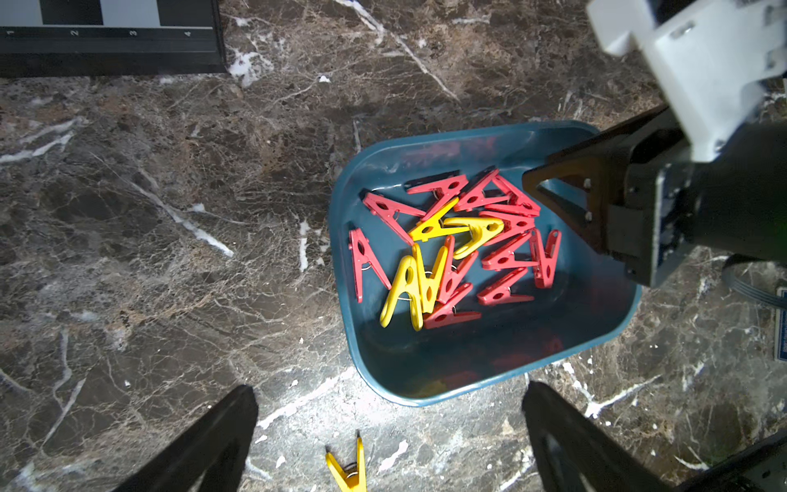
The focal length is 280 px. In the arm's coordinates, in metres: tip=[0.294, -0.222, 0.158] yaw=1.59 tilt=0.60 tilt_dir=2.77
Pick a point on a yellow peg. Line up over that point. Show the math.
Yellow peg: pixel (406, 281)
Spot straight below the gripper: (356, 337)
Gap right in the picture ~ 0.052 m
Gap up in the picture ~ 0.028 m
Picture right, in the arm's axes = (cos(yaw), sin(yaw)) = (cos(1.59), sin(1.59)) = (-0.019, 1.000)
Picture up, in the arm's axes = (-sin(yaw), cos(yaw)) = (-1.000, -0.019)
Move = gap right * picture right + gap up * picture up = 0.052 * (-0.019, 1.000) + 0.028 * (-1.000, -0.019) = (-0.029, 0.051) m
Target = tip + move = (0.294, -0.222) + (-0.029, 0.051) = (0.265, -0.171) m
Distance to move = sqrt((-0.029)**2 + 0.051**2) = 0.059 m
Lined up to begin with (within 0.02 m)? 0.059 >= 0.02, so no
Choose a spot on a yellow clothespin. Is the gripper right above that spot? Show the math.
Yellow clothespin: pixel (485, 228)
Spot straight below the gripper: (356, 337)
Gap right in the picture ~ 0.124 m
Gap up in the picture ~ 0.072 m
Picture right, in the arm's axes = (cos(yaw), sin(yaw)) = (cos(1.59), sin(1.59)) = (-0.019, 1.000)
Picture up, in the arm's axes = (-sin(yaw), cos(yaw)) = (-1.000, -0.019)
Move = gap right * picture right + gap up * picture up = 0.124 * (-0.019, 1.000) + 0.072 * (-1.000, -0.019) = (-0.074, 0.123) m
Target = tip + move = (0.294, -0.222) + (-0.074, 0.123) = (0.220, -0.099) m
Distance to move = sqrt((-0.074)**2 + 0.123**2) = 0.144 m
Lined up (within 0.02 m)? 0.144 >= 0.02, so no
